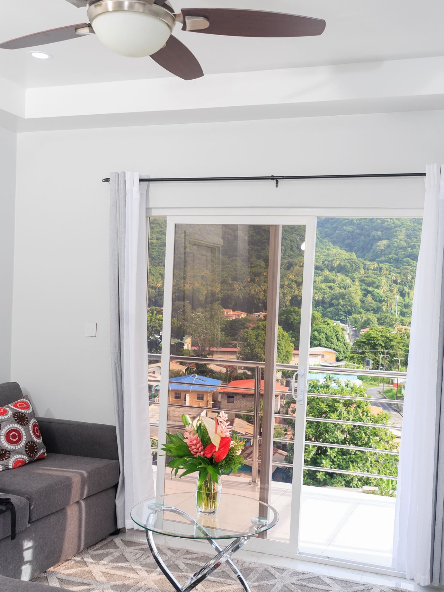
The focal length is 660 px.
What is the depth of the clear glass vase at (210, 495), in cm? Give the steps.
Opposite edges: (208, 476), (207, 514)
Actual size ≈ 17.6 cm
Size in pixels = √((208 - 207)² + (514 - 476)²) = 38 px
Distance = focal length · actual size / size in pixels = 660 · 17.6 / 38 = 305.7 cm
